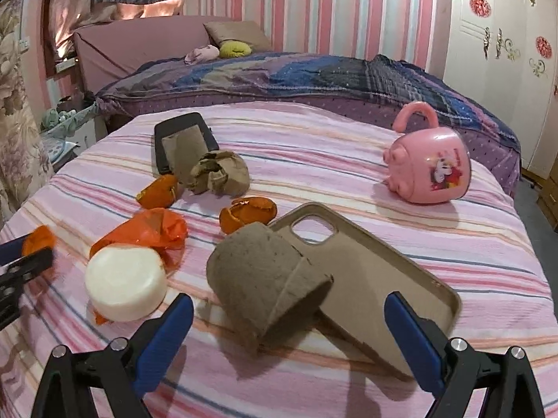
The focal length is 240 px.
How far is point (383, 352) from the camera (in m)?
0.115
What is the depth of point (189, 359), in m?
0.114
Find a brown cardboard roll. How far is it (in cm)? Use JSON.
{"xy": [270, 289], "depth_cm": 11.0}
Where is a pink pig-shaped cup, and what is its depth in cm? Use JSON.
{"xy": [428, 163], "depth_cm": 18.6}
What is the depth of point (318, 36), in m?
2.044
